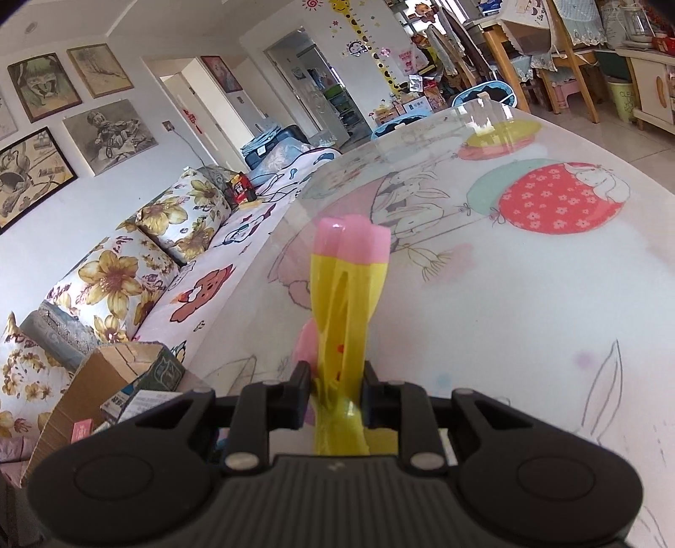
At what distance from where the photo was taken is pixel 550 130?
32.1cm

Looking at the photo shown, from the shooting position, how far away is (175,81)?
207.0 cm

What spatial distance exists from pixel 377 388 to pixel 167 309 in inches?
38.72

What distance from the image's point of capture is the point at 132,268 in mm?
934

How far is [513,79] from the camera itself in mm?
1274

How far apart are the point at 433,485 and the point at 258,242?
3.042 feet

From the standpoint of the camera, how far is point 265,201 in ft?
4.398

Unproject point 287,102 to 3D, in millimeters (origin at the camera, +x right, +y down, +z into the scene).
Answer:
(-616, -2450, 3424)

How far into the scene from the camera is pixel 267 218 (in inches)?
43.01

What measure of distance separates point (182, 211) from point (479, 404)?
1402 mm

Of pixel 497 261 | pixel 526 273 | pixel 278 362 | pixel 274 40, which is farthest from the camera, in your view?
pixel 274 40

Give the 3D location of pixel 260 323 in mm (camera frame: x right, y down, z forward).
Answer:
(-82, 30, 334)

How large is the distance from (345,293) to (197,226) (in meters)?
1.333

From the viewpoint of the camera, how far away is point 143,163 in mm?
1413

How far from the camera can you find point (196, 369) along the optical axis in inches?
13.25

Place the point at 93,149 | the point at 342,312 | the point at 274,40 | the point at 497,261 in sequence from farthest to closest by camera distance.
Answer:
the point at 274,40, the point at 93,149, the point at 497,261, the point at 342,312

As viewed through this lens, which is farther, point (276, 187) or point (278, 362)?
point (276, 187)

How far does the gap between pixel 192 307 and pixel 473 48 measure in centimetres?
196.7

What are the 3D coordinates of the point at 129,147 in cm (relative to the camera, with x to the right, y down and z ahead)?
(-114.5, -82.1, 132.4)

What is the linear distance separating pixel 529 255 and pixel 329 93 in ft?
16.649

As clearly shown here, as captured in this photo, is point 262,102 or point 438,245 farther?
point 262,102

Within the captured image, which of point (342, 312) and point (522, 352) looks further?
point (522, 352)

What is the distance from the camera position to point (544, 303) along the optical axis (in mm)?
158
